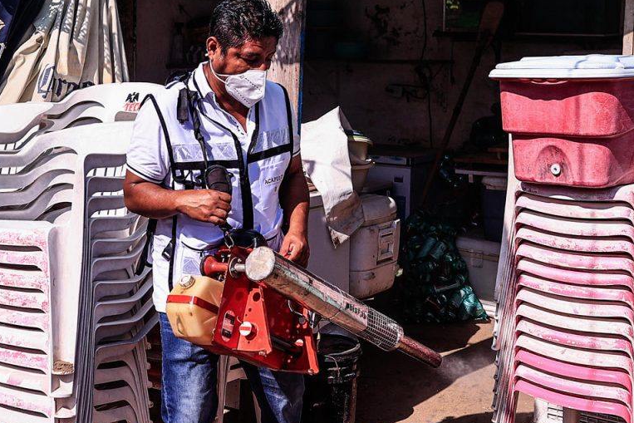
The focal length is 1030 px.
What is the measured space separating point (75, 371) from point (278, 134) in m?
1.17

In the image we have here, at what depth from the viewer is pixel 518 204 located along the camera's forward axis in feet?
14.6

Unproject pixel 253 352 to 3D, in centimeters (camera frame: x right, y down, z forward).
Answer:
(-22, 48, 348)

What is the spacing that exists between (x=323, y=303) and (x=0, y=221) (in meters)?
1.45

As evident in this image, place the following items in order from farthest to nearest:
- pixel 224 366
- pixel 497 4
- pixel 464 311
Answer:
1. pixel 497 4
2. pixel 464 311
3. pixel 224 366

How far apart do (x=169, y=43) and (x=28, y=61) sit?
308cm

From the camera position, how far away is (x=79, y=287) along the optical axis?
3808 mm

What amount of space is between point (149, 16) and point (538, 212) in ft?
17.5

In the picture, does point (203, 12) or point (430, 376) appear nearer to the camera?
point (430, 376)

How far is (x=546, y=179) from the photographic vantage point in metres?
4.28

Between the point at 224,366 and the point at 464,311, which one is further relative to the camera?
the point at 464,311

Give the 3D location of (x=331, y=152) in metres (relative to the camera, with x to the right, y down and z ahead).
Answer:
(0.08, -0.31, 5.51)

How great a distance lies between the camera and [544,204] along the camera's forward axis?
4.37 metres

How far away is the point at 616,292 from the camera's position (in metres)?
4.20

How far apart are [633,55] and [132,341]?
2.75m

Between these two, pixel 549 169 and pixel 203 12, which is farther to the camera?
pixel 203 12

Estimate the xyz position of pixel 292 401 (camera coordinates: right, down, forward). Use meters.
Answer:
(-0.09, 0.74, 3.99)

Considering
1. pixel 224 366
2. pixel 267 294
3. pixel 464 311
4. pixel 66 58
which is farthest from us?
pixel 464 311

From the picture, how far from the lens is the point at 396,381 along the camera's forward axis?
6.13 m

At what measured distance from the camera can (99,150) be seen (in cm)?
484

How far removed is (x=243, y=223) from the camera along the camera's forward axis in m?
3.69

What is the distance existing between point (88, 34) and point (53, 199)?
6.50 feet

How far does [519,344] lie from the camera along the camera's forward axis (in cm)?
450
